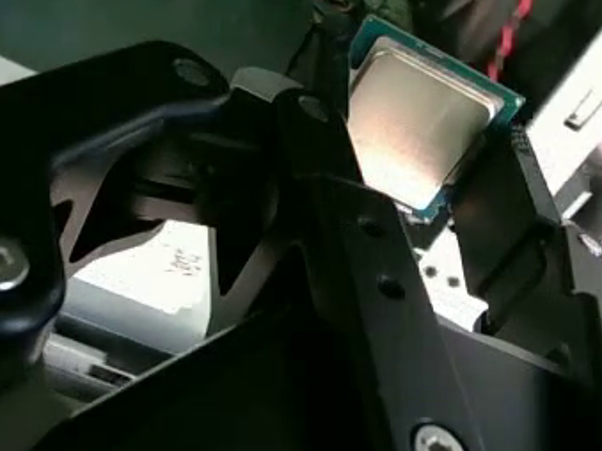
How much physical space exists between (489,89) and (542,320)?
0.179 feet

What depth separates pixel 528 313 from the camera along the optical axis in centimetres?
11.4

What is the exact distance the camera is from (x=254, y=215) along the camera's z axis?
112 mm

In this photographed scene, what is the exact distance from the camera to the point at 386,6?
30.3 centimetres

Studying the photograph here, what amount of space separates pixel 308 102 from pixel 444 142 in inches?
1.88

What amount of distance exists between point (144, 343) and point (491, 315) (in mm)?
138

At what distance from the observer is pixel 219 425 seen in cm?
6.6

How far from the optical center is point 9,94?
91mm

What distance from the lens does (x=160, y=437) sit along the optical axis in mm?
63

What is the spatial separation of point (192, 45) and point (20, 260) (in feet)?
0.555

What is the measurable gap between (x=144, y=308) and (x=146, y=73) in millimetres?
135

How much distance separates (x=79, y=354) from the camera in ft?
0.741

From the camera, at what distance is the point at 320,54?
135 millimetres

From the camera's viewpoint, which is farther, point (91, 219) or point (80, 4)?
point (80, 4)

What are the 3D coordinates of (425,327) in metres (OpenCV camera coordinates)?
(0.014, 0.011, 0.078)

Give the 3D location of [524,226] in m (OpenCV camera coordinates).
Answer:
(0.042, 0.000, 0.128)

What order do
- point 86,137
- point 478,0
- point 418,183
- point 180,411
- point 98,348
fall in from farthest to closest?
1. point 98,348
2. point 478,0
3. point 418,183
4. point 86,137
5. point 180,411

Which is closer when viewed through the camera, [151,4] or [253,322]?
[253,322]

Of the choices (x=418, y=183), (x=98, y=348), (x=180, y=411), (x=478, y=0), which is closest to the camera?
(x=180, y=411)

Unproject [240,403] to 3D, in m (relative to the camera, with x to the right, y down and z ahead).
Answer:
(-0.006, 0.017, 0.069)

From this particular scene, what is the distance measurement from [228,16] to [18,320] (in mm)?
208

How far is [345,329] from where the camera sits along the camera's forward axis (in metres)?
0.074

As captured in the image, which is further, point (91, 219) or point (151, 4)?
point (151, 4)
